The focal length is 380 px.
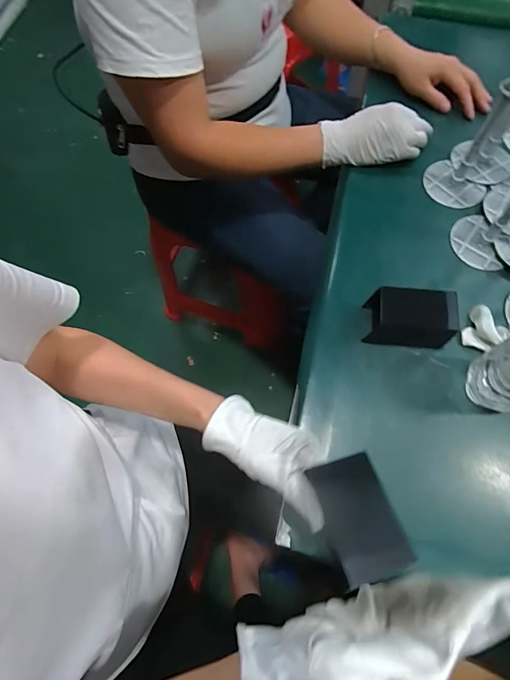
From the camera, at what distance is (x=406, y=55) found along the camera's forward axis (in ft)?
2.239

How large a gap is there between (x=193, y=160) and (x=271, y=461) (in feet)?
1.544

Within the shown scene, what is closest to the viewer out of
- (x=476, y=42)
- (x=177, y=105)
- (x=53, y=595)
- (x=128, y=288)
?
(x=53, y=595)

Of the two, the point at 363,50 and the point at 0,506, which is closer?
the point at 0,506

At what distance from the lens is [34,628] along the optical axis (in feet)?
0.744

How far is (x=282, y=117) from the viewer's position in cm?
74.8

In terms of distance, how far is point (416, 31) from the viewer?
2.776 feet

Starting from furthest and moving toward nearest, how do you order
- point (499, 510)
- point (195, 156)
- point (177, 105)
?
point (195, 156)
point (177, 105)
point (499, 510)

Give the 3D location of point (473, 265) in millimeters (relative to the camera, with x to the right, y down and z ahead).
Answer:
(318, -103, 548)

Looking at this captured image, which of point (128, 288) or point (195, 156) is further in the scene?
point (128, 288)

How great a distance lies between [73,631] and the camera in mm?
257

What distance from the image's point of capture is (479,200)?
1.934 feet

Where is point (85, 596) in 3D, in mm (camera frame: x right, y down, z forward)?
(-127, 194, 270)

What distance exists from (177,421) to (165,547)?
0.173 metres

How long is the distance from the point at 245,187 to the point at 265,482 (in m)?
0.607

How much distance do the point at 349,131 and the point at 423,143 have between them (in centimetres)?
12.1

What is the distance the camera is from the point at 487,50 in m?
0.860

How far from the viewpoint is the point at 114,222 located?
1.956 meters

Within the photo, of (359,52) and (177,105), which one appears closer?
(177,105)

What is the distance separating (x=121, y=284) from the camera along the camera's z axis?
1418mm

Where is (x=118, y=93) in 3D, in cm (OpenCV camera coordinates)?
(-22.2, -39.8, 64.7)

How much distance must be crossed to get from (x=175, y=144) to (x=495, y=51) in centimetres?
78.4

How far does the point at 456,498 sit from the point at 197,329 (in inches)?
41.29
